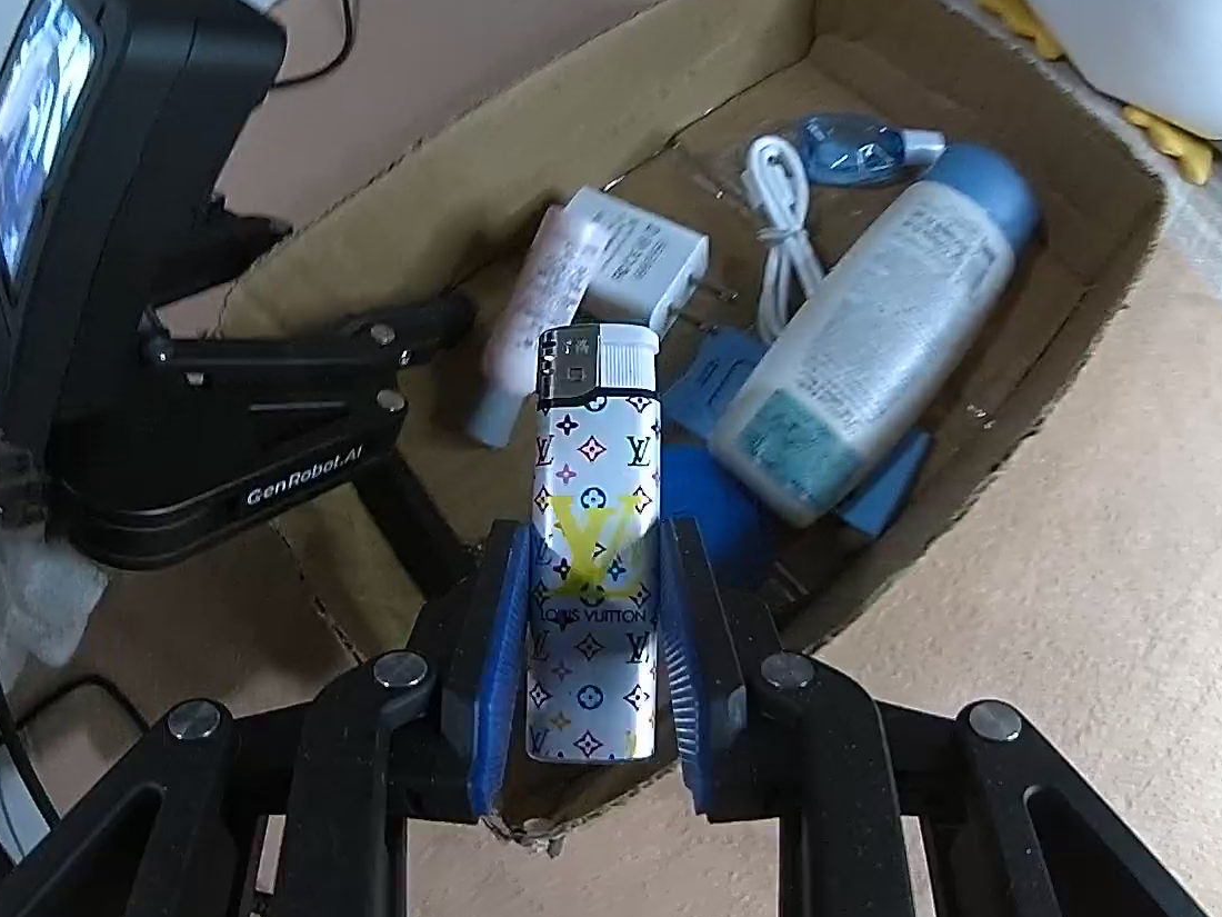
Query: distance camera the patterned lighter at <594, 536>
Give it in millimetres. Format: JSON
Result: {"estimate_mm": 114}
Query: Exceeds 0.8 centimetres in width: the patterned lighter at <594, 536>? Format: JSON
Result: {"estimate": true}
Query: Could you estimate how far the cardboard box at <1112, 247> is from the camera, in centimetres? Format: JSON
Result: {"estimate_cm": 18.6}
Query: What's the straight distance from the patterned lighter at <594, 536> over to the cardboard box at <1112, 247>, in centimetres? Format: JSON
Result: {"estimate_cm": 20.7}
